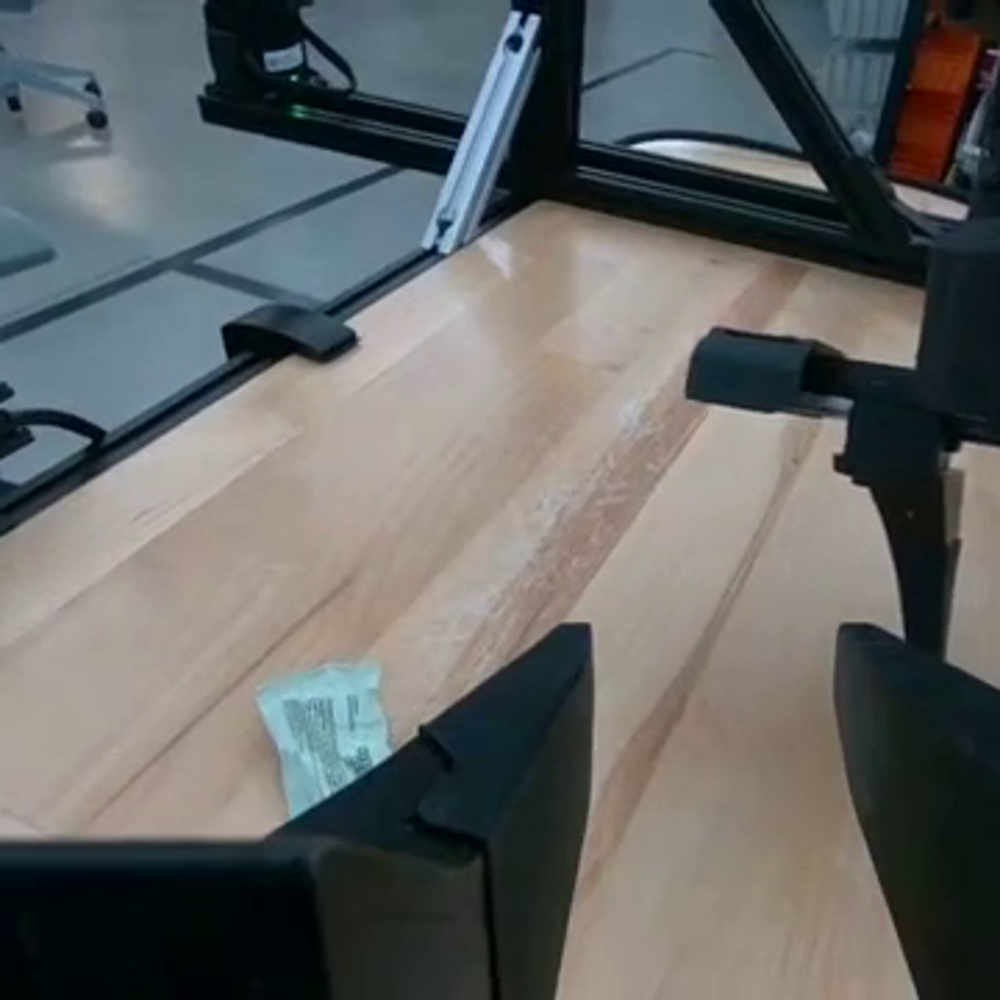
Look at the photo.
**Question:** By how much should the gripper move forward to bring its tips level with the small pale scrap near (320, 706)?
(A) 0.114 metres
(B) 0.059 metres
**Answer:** (A)

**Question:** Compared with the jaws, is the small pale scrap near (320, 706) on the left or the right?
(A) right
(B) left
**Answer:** (B)

